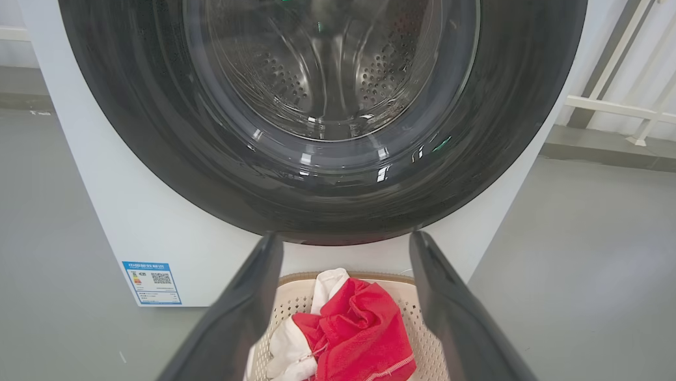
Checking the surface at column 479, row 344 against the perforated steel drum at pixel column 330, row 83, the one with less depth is the surface at column 479, row 344.
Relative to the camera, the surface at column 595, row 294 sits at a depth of 0.754 m.
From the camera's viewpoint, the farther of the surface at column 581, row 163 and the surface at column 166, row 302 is the surface at column 581, row 163.
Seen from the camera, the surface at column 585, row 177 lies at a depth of 1.320 m.
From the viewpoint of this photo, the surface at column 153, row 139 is 0.366 m away.
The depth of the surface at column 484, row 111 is 0.365 m.
